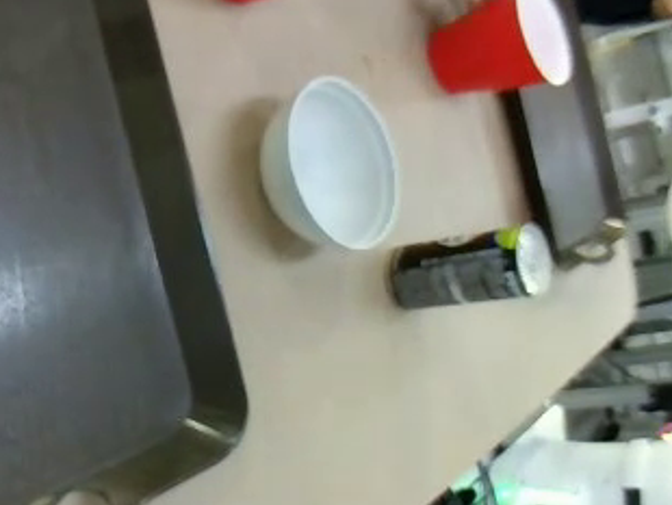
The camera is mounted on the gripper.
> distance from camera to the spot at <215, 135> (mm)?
About 480 mm
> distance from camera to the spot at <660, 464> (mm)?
About 923 mm
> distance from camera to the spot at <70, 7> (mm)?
About 401 mm
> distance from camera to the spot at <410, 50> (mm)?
About 696 mm
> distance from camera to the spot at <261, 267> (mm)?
About 495 mm
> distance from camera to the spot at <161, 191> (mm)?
About 421 mm
